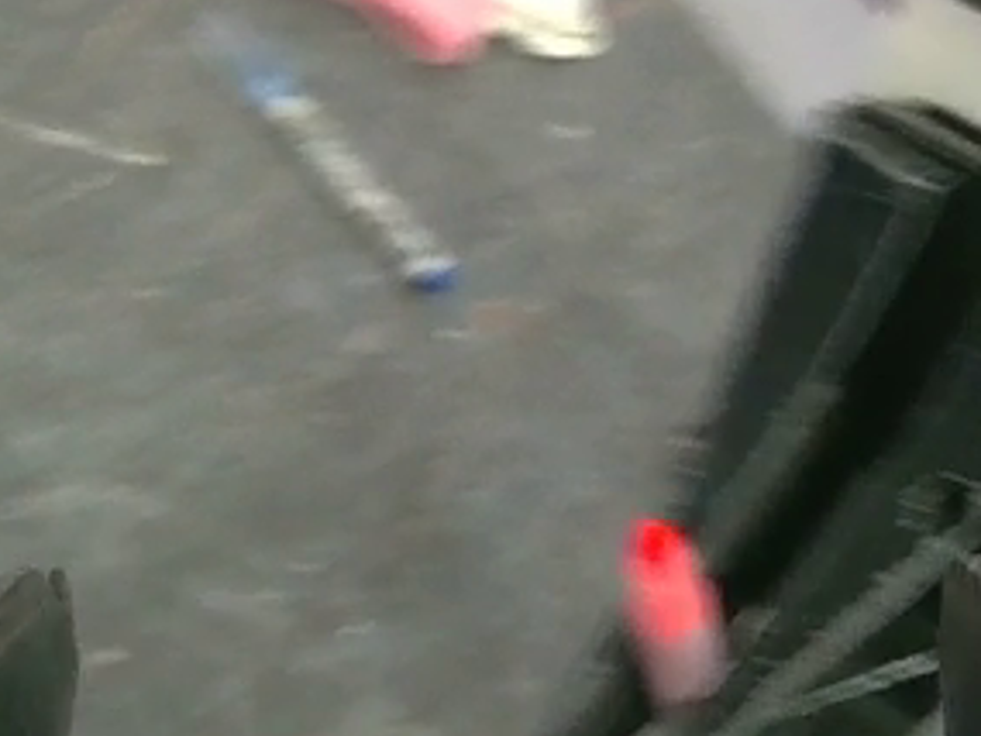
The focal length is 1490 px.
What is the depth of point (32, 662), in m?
0.136
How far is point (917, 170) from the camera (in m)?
0.229
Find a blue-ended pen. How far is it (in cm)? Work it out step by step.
Pixel: (259, 67)
Edges: (215, 19), (443, 291)
Size in the image = sqrt((443 - 215)**2 + (291 - 19)**2) = 355 px
Physical size ~ 13.8 cm
Depth = focal length * physical size / size in the image = 1490 * 13.8 / 355 = 57.9 cm
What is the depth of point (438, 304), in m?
0.553
